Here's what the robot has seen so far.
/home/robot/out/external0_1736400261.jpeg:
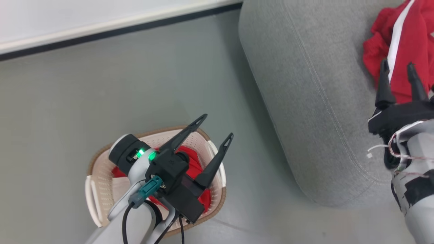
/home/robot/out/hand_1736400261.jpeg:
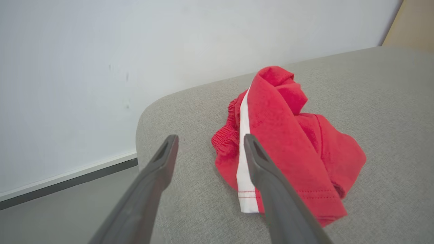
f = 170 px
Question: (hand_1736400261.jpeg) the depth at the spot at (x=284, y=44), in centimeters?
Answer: 55.6 centimetres

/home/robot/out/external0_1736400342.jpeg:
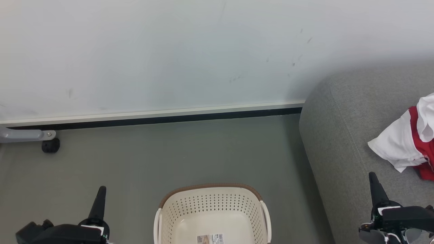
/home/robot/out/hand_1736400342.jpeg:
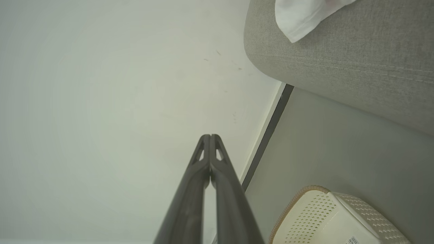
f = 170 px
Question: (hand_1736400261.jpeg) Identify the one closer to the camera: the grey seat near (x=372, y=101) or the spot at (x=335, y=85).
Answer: The grey seat near (x=372, y=101)

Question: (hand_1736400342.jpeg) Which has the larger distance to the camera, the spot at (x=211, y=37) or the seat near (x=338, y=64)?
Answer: The spot at (x=211, y=37)

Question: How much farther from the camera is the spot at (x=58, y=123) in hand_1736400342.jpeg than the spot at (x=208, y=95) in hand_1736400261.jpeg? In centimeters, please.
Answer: 22.3 centimetres

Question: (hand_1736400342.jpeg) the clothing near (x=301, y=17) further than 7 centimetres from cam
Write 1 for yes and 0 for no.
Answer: 1

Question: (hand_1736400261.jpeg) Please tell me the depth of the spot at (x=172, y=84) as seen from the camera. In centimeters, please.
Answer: 50.4 centimetres

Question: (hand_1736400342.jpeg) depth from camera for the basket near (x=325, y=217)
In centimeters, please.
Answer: 45.2 centimetres

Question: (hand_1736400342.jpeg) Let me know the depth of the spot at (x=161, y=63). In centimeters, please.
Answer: 53.5 centimetres

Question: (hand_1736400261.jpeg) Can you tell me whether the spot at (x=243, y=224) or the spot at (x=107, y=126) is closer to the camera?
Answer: The spot at (x=243, y=224)

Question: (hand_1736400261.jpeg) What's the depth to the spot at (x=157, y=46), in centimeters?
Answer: 43.0 centimetres

